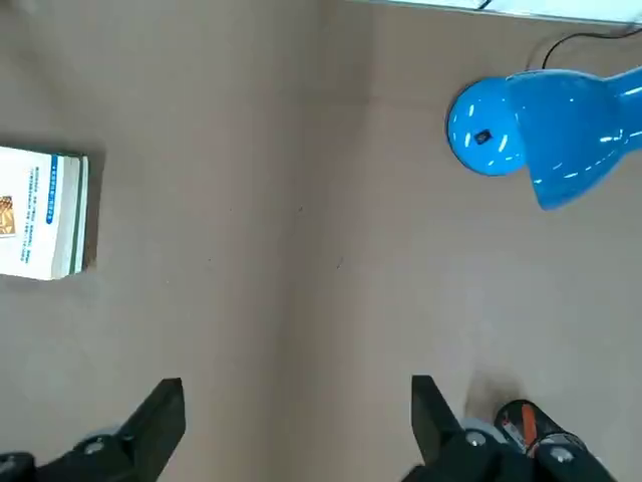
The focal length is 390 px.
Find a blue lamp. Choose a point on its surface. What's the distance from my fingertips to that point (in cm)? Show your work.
Where the fingertips would meet: at (301, 379), depth ≈ 15.6 cm
Blue lamp: at (567, 125), depth ≈ 25.6 cm
Ahead = object depth − fingertip depth = 25.6 − 15.6 = 10.0 cm
Right of the fingertips ≈ 17.2 cm
Down from the fingertips ≈ -13.3 cm
Straight-line distance = √(ahead² + right² + down²) = √(10.0² + 17.2² + (-13.3)²) = 23.9 cm
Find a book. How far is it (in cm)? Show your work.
Position in the image: (43, 186)
Edges: (39, 278), (44, 154)
Apparent size = √((44 − 39)² + (278 − 154)²) = 124 px
Real size ≈ 16.6 cm
Depth = focal length × real size ÷ apparent size = 390 × 16.6 ÷ 124 = 52.2 cm
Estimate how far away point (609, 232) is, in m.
0.588
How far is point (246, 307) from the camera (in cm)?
58.3
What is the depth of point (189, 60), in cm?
55.1
